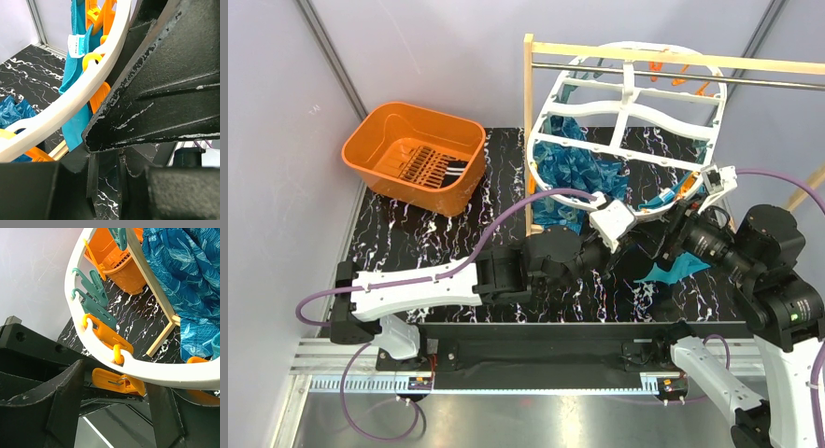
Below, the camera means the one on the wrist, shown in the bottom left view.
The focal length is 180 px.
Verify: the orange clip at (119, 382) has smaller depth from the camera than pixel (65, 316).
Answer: Yes
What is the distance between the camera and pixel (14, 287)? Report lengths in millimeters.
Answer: 749 millimeters
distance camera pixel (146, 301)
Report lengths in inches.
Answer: 26.7 inches
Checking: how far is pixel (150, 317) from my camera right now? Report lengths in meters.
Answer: 0.636 meters
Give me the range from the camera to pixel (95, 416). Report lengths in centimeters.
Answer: 59.6 centimeters
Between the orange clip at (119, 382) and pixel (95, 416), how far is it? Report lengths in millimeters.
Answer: 476 millimeters
